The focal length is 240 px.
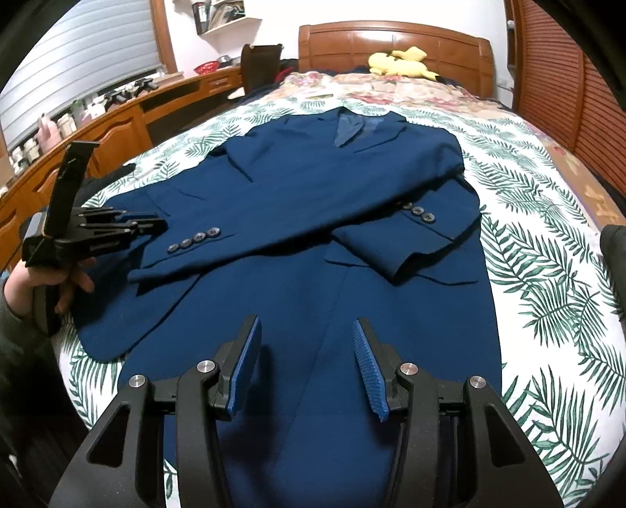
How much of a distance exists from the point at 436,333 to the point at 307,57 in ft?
6.61

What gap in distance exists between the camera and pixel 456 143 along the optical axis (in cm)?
31.8

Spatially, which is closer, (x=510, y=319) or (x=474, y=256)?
(x=510, y=319)

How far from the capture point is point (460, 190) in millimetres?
244

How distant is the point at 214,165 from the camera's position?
0.39m

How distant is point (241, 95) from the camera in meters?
1.35

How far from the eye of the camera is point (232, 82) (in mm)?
1428

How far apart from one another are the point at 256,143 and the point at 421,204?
30.6 cm

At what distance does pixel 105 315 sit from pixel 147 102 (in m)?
1.41

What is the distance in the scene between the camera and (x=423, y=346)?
0.13m

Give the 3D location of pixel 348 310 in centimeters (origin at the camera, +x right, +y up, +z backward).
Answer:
(2.7, -3.4, -15.5)

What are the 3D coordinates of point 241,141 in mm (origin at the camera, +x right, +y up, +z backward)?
(-125, 224, -407)

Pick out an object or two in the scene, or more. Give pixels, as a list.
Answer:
- palm-leaf sheet (548, 273)
- wooden headboard (395, 47)
- wooden desk (117, 129)

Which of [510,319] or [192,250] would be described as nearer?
[510,319]

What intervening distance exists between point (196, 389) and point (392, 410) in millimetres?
62

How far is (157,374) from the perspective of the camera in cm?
12.3

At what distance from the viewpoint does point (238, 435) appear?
100mm

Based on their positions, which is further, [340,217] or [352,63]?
[352,63]
